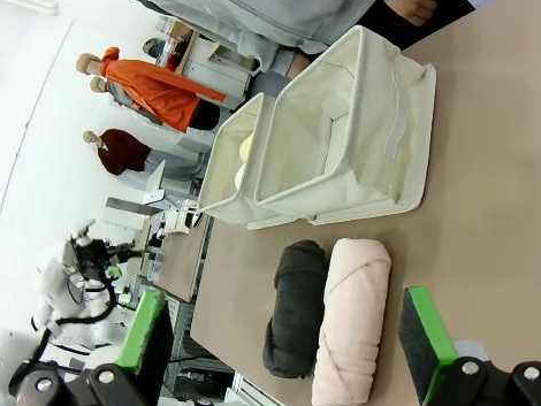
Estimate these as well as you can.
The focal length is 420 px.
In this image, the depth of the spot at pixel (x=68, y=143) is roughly 14.7 feet.
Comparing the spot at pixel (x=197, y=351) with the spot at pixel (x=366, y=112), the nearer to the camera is the spot at pixel (x=366, y=112).
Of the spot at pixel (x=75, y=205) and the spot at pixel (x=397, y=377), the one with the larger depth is the spot at pixel (x=75, y=205).
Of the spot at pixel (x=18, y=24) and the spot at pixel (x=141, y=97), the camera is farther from the spot at pixel (x=18, y=24).
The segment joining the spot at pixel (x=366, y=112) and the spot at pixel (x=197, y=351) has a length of 6.4 feet.
